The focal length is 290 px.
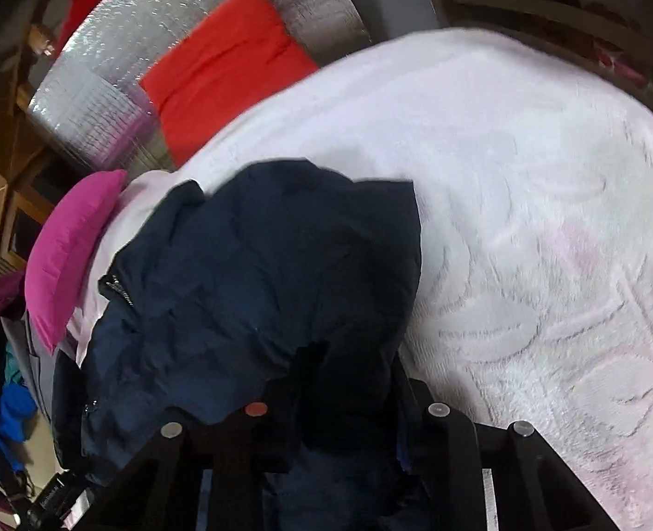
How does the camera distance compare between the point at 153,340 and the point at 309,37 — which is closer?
the point at 153,340

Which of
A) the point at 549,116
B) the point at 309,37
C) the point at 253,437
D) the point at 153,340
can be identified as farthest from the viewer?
the point at 309,37

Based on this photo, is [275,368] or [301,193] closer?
[275,368]

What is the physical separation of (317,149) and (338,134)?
0.024 m

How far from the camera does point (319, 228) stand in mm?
153

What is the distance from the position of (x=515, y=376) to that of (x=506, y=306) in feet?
0.108

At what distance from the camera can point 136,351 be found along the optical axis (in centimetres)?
21.0

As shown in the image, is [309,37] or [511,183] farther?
[309,37]

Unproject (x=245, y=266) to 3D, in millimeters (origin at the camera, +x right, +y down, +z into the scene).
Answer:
(-50, 0, 171)

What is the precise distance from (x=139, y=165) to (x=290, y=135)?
2.597 ft

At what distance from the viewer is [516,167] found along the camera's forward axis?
0.452 feet

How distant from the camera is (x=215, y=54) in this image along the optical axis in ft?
1.568

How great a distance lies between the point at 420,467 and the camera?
61mm

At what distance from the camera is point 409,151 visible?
18.6cm

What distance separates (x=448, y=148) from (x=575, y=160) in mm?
89

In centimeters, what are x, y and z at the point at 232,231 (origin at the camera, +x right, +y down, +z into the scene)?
(-6.4, -2.3, 18.5)

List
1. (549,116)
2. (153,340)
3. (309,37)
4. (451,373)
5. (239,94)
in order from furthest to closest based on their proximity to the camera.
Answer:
(309,37) > (239,94) > (153,340) > (549,116) > (451,373)

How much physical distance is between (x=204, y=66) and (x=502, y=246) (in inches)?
27.13

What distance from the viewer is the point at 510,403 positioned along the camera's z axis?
9.1cm

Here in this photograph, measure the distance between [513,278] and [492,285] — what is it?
1.2cm

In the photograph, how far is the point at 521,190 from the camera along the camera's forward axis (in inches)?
5.15

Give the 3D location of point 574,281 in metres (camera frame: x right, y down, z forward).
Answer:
(0.117, 0.005, 0.097)

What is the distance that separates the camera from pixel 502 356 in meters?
0.102
